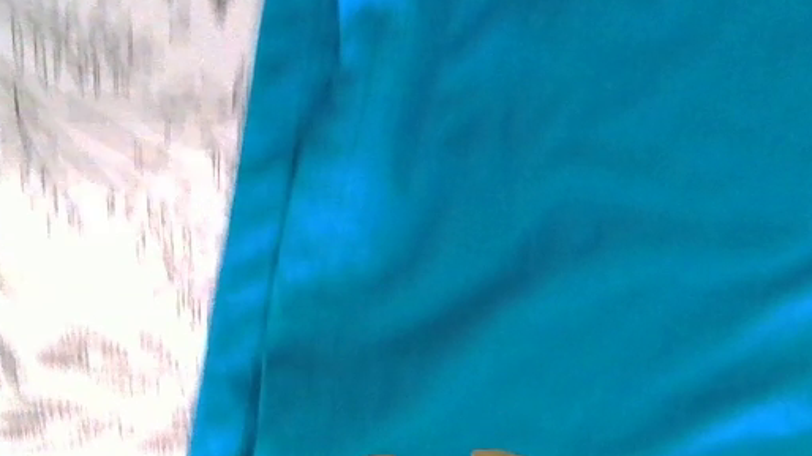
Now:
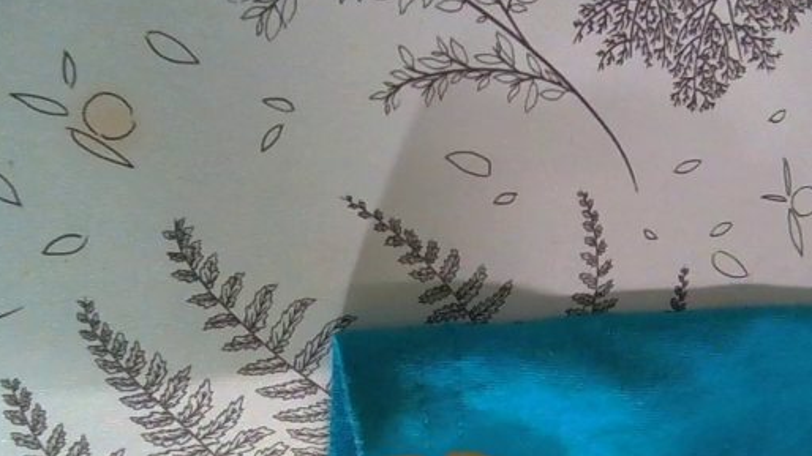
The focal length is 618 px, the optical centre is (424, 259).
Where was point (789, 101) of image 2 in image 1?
out of view
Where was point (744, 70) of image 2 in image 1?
out of view
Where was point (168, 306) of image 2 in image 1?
out of view
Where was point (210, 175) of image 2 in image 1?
out of view
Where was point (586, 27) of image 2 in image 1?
out of view
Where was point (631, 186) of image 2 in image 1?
out of view
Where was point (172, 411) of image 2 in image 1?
out of view
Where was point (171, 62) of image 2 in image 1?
out of view
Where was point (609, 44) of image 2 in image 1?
out of view
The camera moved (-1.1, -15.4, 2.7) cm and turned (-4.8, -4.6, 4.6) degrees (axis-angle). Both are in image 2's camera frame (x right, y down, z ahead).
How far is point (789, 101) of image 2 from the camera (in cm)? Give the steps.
Same point in image 1: out of view, so can't triangulate
Estimated depth ≈ 12.0 cm
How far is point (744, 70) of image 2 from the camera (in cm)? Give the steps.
Same point in image 1: out of view, so can't triangulate
Estimated depth ≈ 11.7 cm
